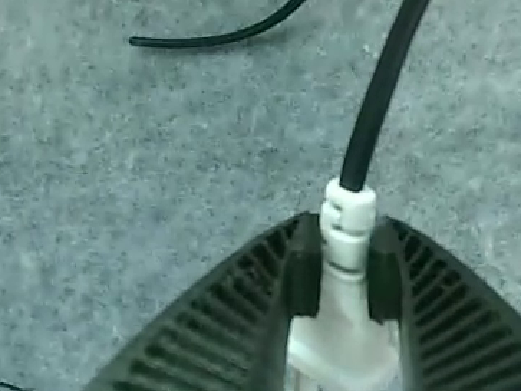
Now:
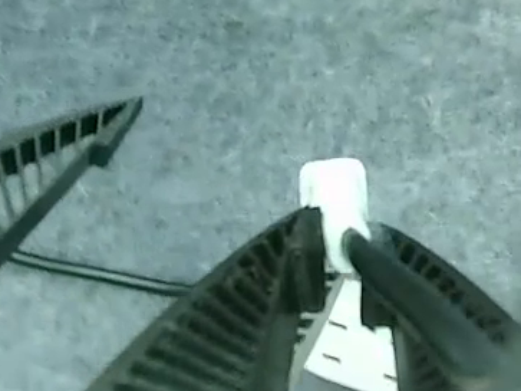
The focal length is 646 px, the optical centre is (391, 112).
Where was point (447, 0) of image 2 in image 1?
[492, 117]
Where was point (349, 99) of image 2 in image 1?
hidden
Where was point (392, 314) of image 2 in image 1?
on the gripper
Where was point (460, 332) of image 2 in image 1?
on the gripper
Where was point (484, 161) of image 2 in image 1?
out of view
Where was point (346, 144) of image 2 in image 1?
hidden
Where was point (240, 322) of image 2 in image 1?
on the gripper
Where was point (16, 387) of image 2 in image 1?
out of view
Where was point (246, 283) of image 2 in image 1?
on the gripper
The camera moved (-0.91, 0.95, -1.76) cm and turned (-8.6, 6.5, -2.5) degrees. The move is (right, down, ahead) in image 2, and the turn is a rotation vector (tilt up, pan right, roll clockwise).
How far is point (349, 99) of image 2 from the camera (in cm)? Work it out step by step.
Same point in image 1: hidden, so can't triangulate
Depth ≈ 22.0 cm
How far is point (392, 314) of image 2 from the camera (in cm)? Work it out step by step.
Same point in image 1: it moves with the camera, so can't triangulate
Depth ≈ 11.0 cm
